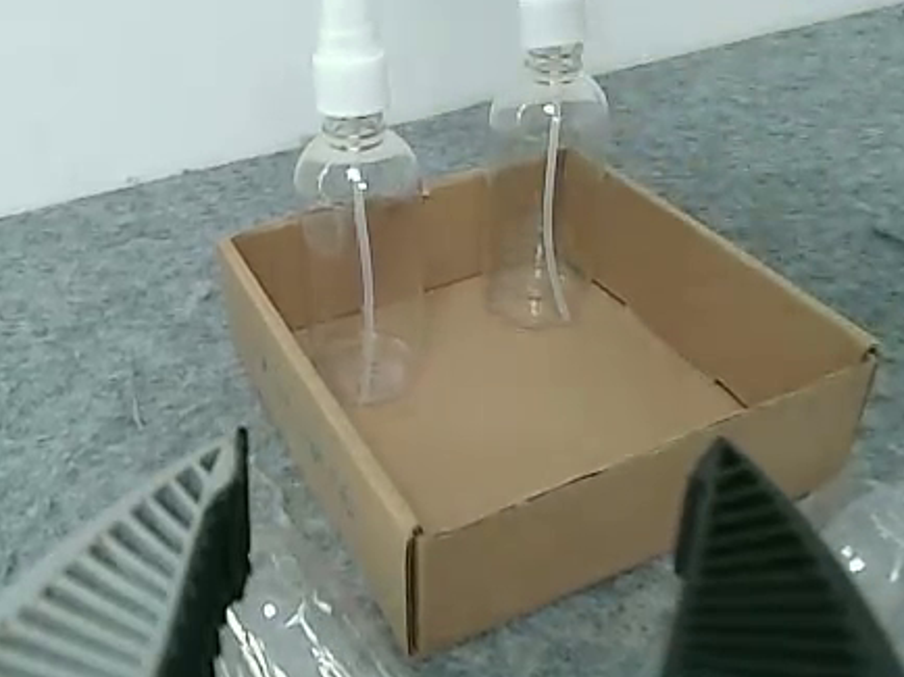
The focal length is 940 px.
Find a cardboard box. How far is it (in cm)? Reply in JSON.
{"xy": [632, 478], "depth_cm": 25.2}
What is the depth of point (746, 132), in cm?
50.3
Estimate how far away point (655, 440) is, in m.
0.322
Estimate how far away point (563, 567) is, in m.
0.257
